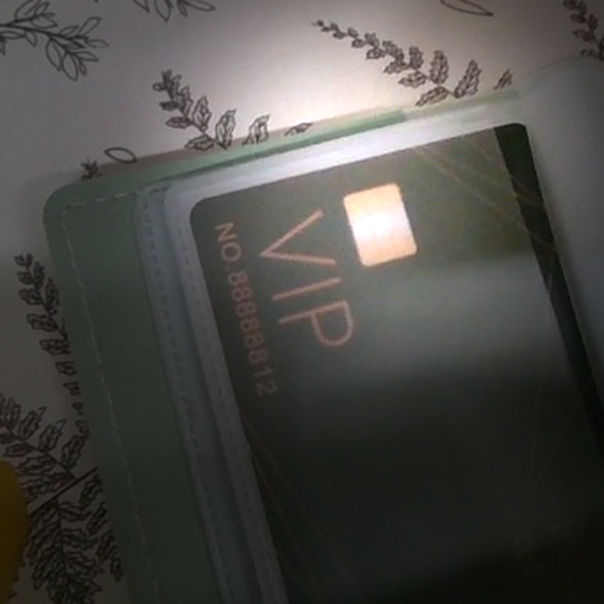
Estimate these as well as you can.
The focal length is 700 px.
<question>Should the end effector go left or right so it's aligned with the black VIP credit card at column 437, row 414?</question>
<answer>Right.</answer>
